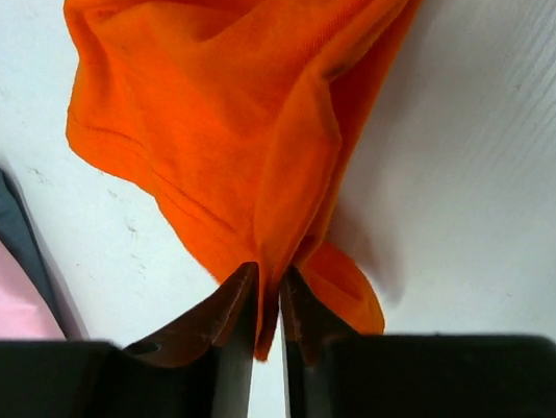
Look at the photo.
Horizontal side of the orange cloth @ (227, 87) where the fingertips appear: right
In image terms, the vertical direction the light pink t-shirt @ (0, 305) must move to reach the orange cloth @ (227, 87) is up.
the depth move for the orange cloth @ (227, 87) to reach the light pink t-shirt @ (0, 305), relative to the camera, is farther
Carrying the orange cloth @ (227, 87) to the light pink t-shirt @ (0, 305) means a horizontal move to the left in the frame.
